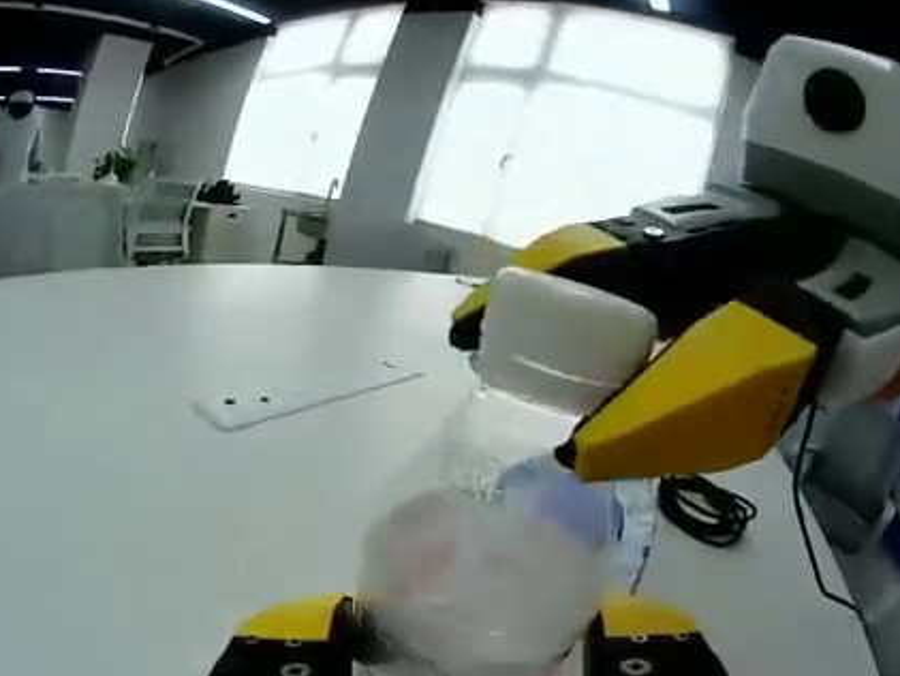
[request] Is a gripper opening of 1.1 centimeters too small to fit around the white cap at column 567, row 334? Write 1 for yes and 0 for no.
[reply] 1
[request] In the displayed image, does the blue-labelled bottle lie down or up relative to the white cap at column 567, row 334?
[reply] down
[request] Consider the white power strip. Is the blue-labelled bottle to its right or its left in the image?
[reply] right
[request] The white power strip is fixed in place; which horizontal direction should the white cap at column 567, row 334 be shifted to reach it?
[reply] left
